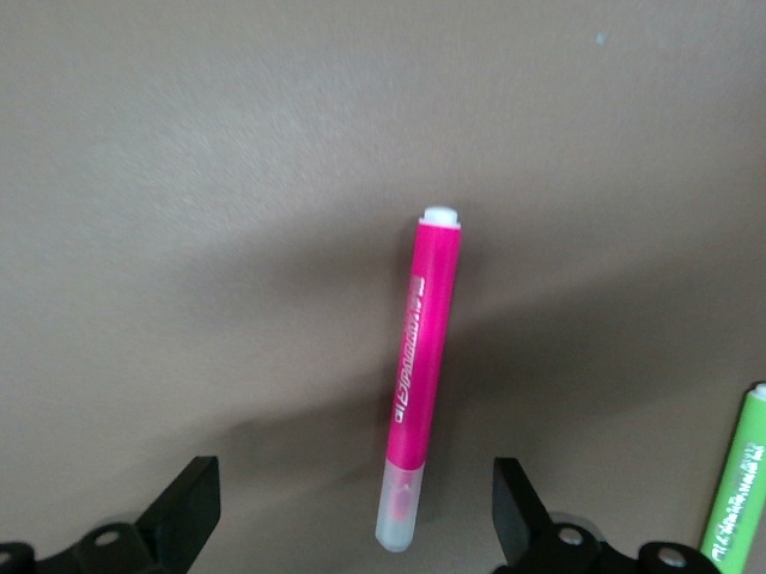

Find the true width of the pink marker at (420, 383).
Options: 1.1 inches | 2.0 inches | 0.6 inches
0.6 inches
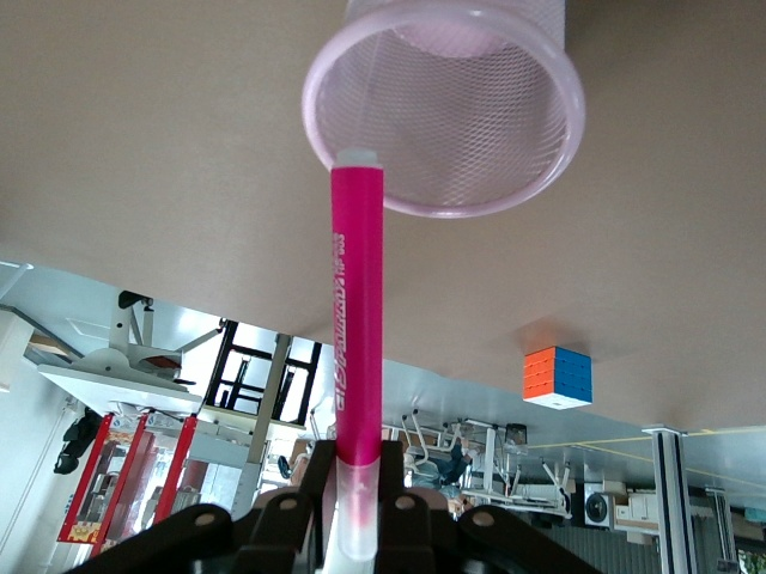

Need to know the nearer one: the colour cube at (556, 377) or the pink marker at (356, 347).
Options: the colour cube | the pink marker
the pink marker
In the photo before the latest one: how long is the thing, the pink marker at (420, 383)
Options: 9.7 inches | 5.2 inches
5.2 inches
